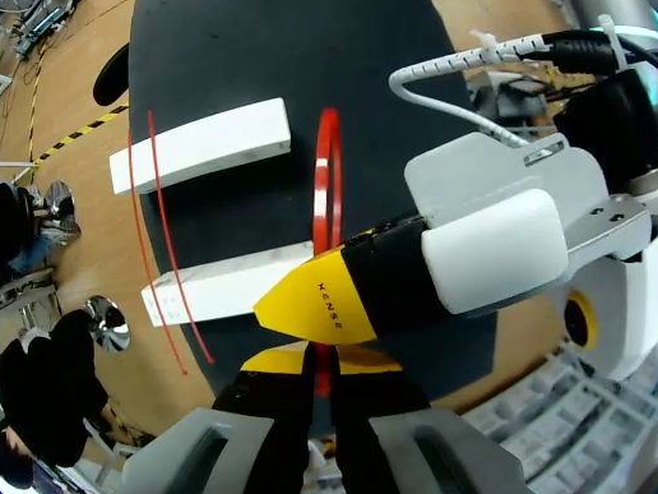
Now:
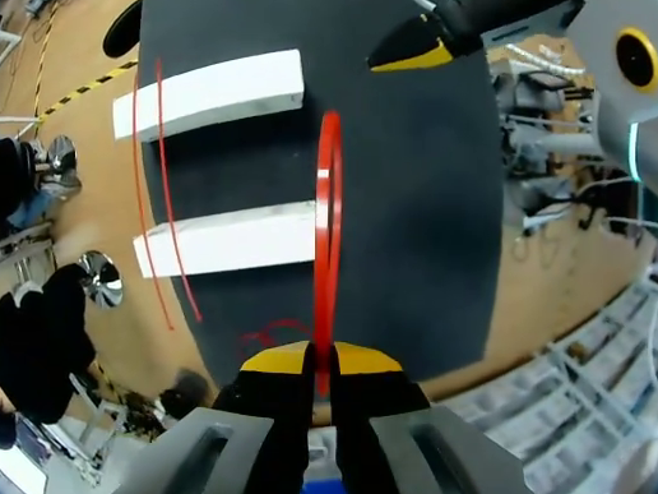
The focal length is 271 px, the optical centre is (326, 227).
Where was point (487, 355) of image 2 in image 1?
[497, 364]
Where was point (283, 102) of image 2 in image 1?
[272, 150]
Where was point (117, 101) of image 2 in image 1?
[114, 156]
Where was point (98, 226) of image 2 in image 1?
[101, 272]
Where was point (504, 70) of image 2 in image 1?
[483, 84]
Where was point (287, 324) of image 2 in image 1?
hidden
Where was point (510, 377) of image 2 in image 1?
[526, 382]
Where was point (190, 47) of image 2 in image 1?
[178, 99]
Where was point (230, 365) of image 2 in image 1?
hidden
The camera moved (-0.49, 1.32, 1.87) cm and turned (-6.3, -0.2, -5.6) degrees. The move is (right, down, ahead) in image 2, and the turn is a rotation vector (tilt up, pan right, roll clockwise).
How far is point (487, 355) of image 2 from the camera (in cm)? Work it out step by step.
Same point in image 1: (497, 364)
Lens distortion: too large to triangulate
Estimated depth ≈ 160.0 cm
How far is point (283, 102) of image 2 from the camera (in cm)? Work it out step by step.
Same point in image 1: (272, 150)
Lens distortion: too large to triangulate
Estimated depth ≈ 34.6 cm
